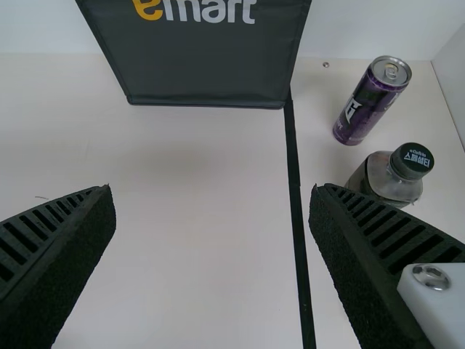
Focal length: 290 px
Please check if the can's width goes beyond 3 cm.
Answer:
Yes.
Is the black strap or the bag the nearer one? Tell me briefly.
Answer:
Closer: the bag
Which has the lower depth value, the bottle at (389, 176) or the can? Tell me briefly.
Answer:
The bottle, by the look of it.
Any idea how far the can at (386, 78) is from the bottle at (389, 176) in centimetres? Tell me briefly.
Answer:
14.1 cm or so.
